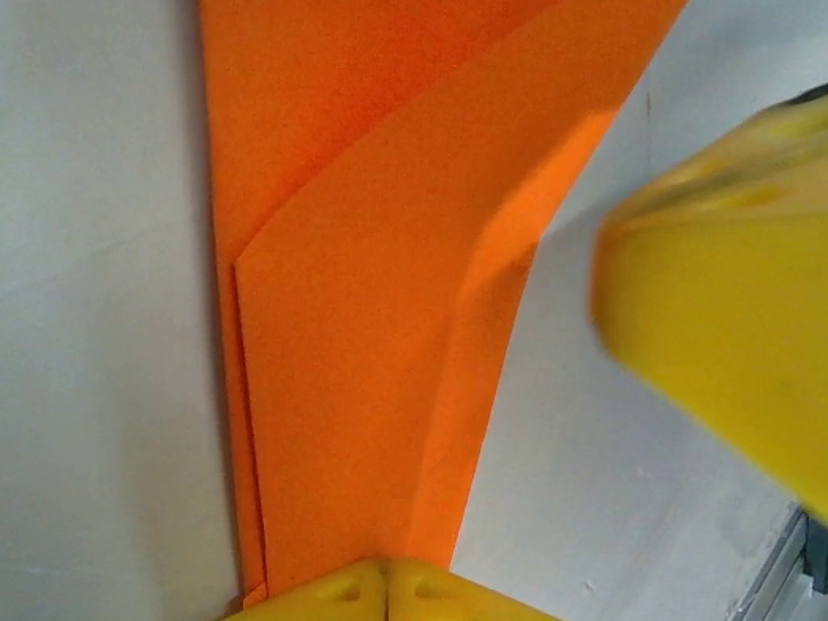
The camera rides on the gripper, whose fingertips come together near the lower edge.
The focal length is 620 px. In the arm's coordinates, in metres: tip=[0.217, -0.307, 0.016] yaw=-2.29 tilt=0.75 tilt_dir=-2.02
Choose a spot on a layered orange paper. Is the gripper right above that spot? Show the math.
Layered orange paper: at (405, 131)
Spot straight below the gripper: (379, 587)
Offset right in the image ≈ 0.001 m
Offset up in the image ≈ 0.065 m
Image right, in the arm's axes = (cos(yaw), sin(yaw)) = (cos(-2.29), sin(-2.29)) = (-0.659, -0.752)
Image up, in the arm's axes = (-sin(yaw), cos(yaw)) = (0.752, -0.659)
Move = offset right × image right + offset up × image up = 0.001 × (-0.659, -0.752) + 0.065 × (0.752, -0.659) = (0.048, -0.044) m
Goal = tip + move = (0.217, -0.307) + (0.048, -0.044) = (0.265, -0.351) m
Length of the move = √(0.048² + (-0.044)²) = 0.065 m
Lined up (within 0.02 m)? 0.065 ≥ 0.02, so no
